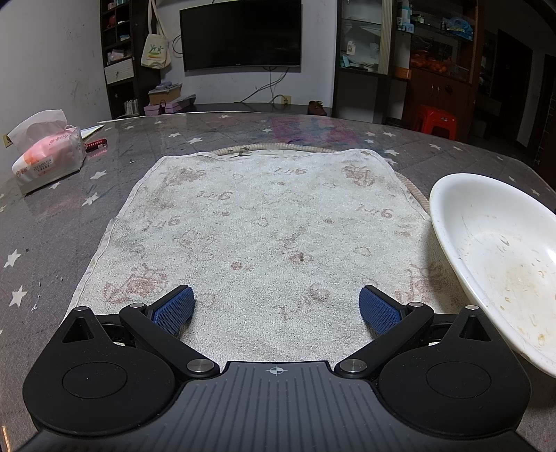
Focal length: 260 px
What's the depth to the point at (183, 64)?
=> Looks like 192.0 centimetres.
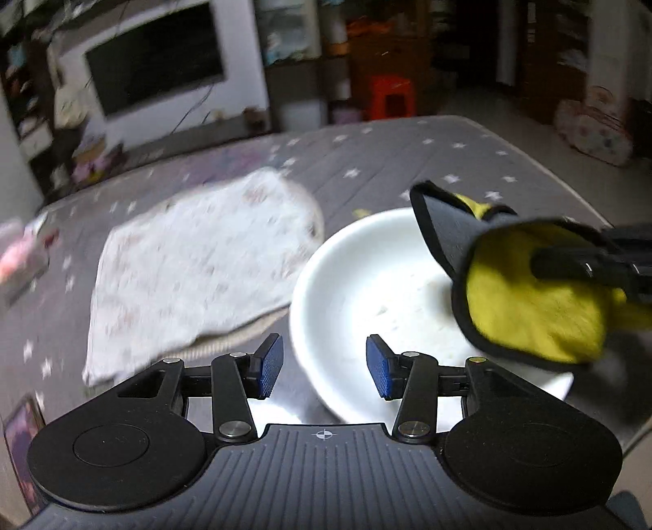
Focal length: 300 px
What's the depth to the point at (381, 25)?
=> Looks like 181.0 centimetres.
